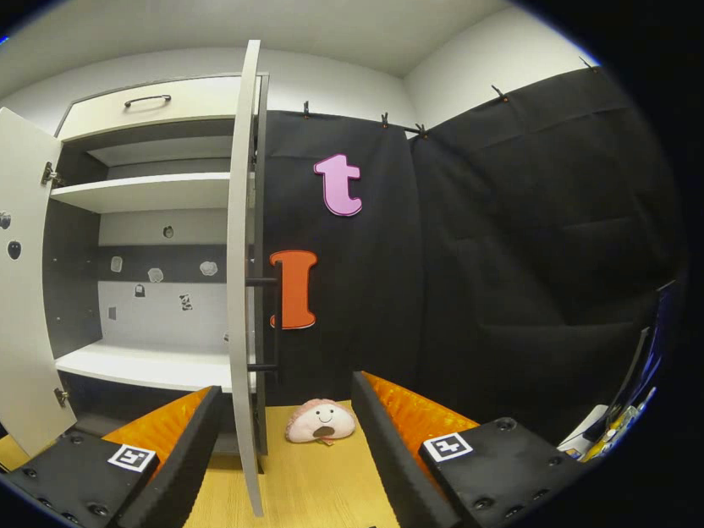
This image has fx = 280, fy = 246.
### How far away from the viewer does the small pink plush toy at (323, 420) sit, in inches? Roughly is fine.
about 13 in

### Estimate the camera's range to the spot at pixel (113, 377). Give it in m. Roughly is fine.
about 0.17 m

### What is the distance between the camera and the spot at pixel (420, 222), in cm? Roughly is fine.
about 58 cm

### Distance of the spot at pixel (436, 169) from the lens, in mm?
about 543 mm

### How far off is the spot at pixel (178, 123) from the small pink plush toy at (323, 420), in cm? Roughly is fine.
about 48 cm

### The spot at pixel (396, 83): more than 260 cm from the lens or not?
nope

